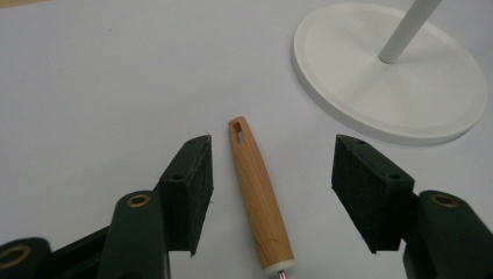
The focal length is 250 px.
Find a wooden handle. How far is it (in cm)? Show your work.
Location: (259, 194)
Opposite edges: (244, 202), (274, 194)
Span in pixels = sqrt((274 - 244)**2 + (202 - 194)**2) = 31 px
Actual span ~ 2.2 cm
Distance from the camera = focal length * actual span / span in pixels = 250 * 2.2 / 31 = 17.7 cm
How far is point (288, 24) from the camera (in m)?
0.308
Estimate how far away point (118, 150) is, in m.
0.204
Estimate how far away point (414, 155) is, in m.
0.224
